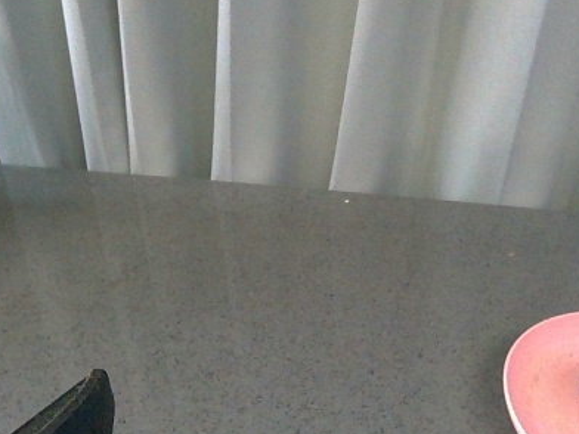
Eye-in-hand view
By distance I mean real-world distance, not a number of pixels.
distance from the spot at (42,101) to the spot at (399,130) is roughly 0.45 meters
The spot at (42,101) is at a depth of 0.77 meters.
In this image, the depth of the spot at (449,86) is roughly 0.68 meters.
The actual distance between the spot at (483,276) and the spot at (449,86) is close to 0.23 meters.
